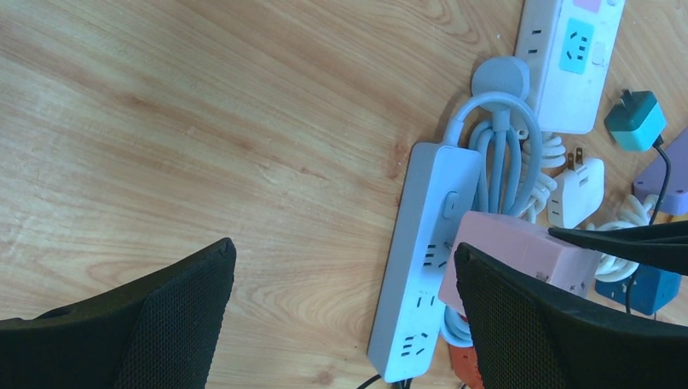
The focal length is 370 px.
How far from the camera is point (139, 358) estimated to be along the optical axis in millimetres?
81

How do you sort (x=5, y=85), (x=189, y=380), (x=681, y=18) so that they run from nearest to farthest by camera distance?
1. (x=189, y=380)
2. (x=5, y=85)
3. (x=681, y=18)

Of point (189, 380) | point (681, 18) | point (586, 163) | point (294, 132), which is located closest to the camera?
point (189, 380)

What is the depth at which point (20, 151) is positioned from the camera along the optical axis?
0.15m

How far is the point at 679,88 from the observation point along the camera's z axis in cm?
41.6

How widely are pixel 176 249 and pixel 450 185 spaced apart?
0.17 meters

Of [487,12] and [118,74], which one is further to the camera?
[487,12]

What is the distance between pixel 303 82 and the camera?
0.670ft

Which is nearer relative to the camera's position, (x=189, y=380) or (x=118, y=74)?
(x=189, y=380)

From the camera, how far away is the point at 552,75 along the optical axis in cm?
25.8

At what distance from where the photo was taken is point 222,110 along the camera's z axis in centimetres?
18.8

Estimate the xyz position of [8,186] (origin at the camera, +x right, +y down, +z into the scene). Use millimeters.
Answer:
(-142, -3, 154)

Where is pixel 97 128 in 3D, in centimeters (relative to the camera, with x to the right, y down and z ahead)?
(-11.0, -3.0, 16.4)

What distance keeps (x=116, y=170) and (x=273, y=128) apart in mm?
79

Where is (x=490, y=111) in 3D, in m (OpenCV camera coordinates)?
(0.103, -0.058, 0.259)

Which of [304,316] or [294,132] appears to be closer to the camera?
[294,132]

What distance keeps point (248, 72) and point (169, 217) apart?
8.5 centimetres

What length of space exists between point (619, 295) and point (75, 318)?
0.52 meters

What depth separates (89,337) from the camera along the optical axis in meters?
0.07

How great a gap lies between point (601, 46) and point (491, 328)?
0.894 ft

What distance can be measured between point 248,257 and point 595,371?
0.18 meters

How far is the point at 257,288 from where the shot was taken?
0.731 feet

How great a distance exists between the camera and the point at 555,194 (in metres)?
0.34
